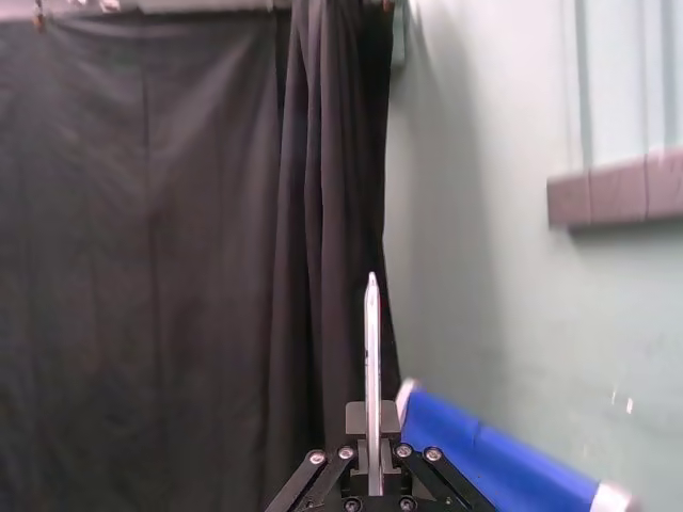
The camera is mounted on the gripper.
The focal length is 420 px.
distance camera to pixel (304, 210): 1005 mm
farther item, pixel (279, 140) vs pixel (496, 369): Pixel (279, 140)
viewer distance to pixel (491, 251): 943 mm
pixel (76, 492) z-depth: 1129 mm
pixel (496, 369) to pixel (279, 140) straight line: 799 mm
camera-to-pixel (238, 268) distance: 1145 mm
sensor-to-pixel (305, 234) distance: 1050 mm
